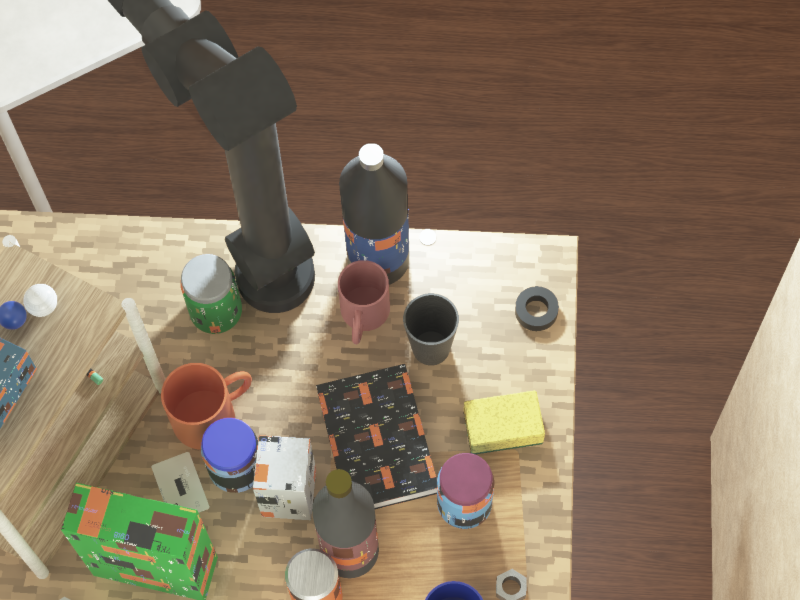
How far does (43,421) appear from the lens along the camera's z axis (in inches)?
81.63

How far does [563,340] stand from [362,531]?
46.0 cm

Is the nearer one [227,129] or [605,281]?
[227,129]

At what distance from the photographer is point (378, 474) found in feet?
7.61

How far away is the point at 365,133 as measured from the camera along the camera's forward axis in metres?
3.53

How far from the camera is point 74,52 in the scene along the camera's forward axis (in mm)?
3084

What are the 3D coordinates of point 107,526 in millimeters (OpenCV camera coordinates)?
(-350, 271, 2097)

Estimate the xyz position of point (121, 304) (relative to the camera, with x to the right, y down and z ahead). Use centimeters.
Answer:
(-33.8, 0.5, 213.1)

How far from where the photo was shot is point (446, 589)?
87.89 inches

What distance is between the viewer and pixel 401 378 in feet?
7.78

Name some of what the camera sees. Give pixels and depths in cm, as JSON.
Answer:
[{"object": "book", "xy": [379, 435], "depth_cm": 234.1}, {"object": "cup", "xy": [431, 327], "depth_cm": 241.3}]

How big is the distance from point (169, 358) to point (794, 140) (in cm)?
160.4

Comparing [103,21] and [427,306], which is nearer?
[427,306]

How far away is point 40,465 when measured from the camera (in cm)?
219.9

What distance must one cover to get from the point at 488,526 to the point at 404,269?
383mm

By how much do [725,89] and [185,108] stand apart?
3.596 feet

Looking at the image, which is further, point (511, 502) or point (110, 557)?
point (511, 502)

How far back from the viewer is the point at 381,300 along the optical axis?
2357mm
